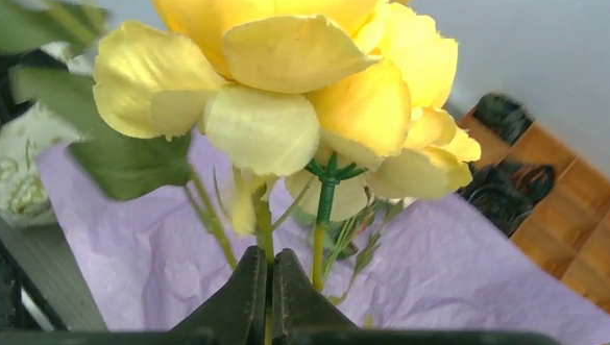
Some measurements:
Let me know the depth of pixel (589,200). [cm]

It's about 75.2cm away.

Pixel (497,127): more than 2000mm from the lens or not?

no

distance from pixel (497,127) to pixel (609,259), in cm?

About 25.7cm apart.

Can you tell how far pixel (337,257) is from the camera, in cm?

Roughly 61.9cm.

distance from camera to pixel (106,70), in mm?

It's roughly 81mm from the lens.

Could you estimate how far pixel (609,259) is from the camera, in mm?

696mm from the camera.

